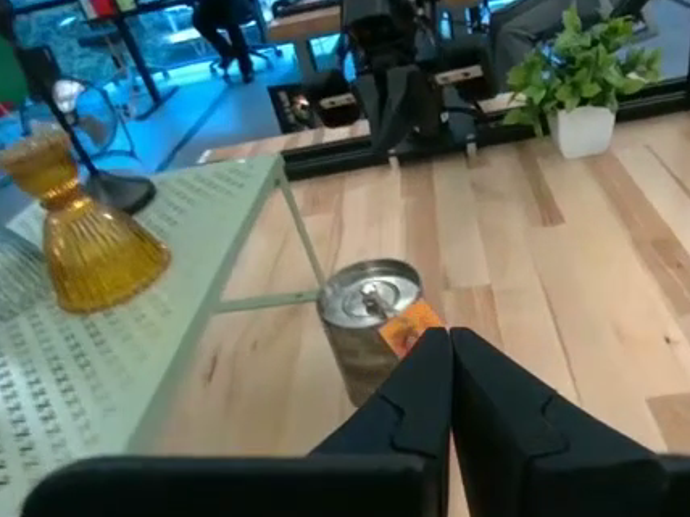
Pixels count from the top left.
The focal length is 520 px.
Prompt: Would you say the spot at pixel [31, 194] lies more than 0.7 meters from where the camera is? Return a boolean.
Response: False

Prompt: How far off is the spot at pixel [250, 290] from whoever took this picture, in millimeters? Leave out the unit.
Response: 575

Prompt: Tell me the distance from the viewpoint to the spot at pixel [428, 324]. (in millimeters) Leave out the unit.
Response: 335

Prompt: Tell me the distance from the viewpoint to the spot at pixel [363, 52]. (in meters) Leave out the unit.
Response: 0.483

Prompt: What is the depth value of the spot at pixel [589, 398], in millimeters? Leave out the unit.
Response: 349

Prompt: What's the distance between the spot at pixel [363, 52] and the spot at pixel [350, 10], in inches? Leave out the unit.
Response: 1.5

